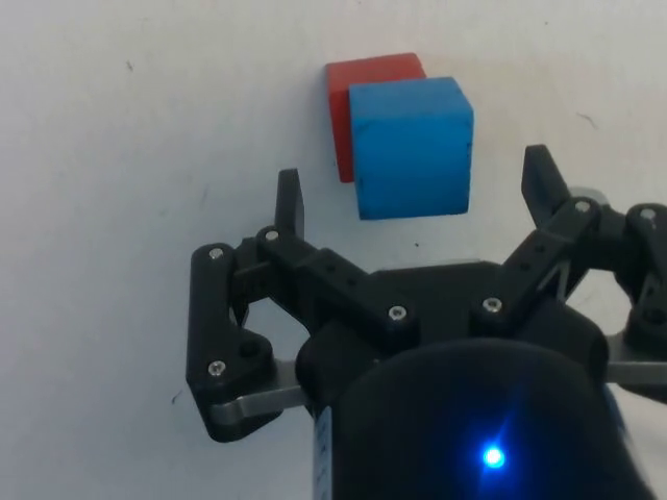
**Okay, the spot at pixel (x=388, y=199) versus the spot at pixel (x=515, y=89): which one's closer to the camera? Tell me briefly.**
Closer: the spot at pixel (x=388, y=199)

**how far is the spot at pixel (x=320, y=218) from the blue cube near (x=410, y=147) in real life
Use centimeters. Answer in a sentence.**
It comes to 15.5 cm.

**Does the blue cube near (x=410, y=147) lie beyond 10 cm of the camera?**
Yes.

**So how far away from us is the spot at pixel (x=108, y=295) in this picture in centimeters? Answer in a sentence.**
The camera is 42.4 cm from the spot at pixel (x=108, y=295).

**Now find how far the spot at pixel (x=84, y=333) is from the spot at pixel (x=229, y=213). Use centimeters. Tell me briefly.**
14.3 cm

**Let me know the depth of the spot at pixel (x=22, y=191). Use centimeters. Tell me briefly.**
Estimated at 38.2 cm.

